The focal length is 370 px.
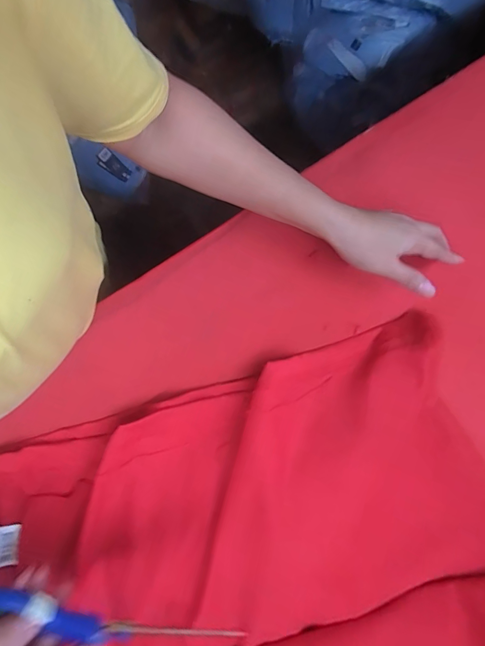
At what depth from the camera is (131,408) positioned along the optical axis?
373 millimetres

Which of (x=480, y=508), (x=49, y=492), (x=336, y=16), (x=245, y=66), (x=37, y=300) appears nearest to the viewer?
(x=37, y=300)

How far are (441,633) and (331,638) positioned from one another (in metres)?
0.091

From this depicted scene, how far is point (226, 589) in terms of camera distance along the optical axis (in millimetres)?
352

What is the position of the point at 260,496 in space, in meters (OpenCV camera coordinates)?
(0.009, 0.158, 0.368)

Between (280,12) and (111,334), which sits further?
(280,12)

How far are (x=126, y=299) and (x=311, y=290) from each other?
21.0cm

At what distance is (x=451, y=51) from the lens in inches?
42.24

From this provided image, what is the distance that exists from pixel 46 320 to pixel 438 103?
54.8 cm

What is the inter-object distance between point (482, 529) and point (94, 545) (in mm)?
374

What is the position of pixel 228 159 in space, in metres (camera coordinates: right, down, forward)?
(-0.016, -0.148, 0.320)

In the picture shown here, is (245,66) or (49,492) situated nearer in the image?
(49,492)

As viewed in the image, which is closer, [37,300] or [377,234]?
[37,300]

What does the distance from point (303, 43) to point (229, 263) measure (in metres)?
1.134

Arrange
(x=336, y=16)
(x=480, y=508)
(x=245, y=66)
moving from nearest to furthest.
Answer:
(x=480, y=508) < (x=336, y=16) < (x=245, y=66)

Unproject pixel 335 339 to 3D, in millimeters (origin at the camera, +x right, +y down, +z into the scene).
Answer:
(93, 14, 430)

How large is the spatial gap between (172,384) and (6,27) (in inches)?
12.46

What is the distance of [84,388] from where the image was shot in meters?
0.363

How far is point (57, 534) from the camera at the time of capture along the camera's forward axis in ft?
1.141

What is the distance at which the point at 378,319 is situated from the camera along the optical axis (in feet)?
1.454

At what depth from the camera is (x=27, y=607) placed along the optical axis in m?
0.247

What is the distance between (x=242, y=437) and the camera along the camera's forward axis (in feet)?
1.255

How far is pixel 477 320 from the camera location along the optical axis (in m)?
0.476
